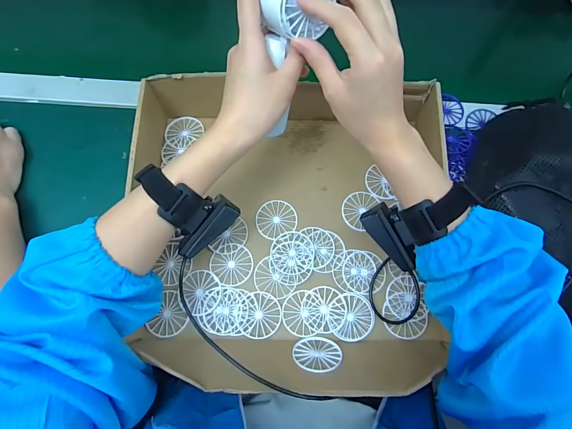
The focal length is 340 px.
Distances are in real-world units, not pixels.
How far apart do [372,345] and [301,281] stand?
11.2 centimetres

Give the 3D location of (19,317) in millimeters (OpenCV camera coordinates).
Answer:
(-194, 75, 247)

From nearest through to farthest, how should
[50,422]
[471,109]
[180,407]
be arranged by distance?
[50,422] → [180,407] → [471,109]

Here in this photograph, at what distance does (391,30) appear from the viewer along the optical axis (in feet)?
0.856

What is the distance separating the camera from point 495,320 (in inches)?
10.21

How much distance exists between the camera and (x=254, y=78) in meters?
0.291

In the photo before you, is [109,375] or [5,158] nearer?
[109,375]

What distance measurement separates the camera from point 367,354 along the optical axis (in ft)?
1.295

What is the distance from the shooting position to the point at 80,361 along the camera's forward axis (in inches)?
9.65

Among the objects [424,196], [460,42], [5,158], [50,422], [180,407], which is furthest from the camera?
[460,42]

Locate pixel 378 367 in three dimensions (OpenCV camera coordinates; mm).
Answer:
(106, 175, 386)

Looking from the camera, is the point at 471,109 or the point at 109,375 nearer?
the point at 109,375

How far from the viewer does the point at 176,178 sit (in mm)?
293

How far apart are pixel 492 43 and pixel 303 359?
952 millimetres

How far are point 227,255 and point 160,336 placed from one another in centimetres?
11.5

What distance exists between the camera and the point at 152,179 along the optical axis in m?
0.302

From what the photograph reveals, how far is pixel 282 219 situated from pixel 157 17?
3.285 ft

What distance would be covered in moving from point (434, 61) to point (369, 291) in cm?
85.4

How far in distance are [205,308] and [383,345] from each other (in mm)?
207

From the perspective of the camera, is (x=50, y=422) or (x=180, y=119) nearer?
(x=50, y=422)

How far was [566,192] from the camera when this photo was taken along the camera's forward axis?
0.369 metres

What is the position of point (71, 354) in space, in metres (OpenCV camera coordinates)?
(-0.154, 0.100, 0.243)

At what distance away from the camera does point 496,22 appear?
0.839 metres
